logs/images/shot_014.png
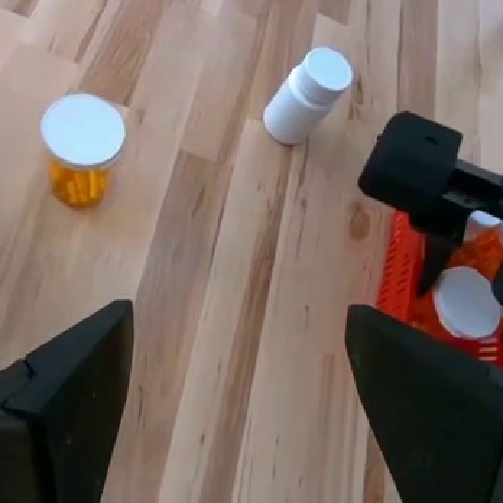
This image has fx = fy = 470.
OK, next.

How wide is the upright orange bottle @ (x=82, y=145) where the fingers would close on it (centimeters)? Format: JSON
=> {"estimate_cm": 3.8}
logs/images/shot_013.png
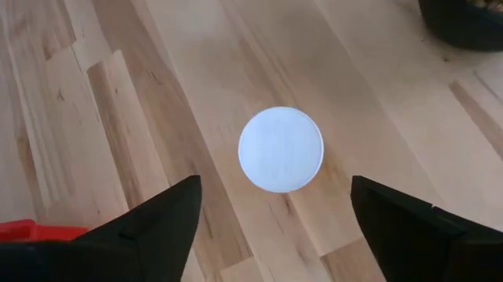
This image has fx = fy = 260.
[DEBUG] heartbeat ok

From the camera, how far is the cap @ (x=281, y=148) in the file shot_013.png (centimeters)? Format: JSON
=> {"estimate_cm": 13.1}
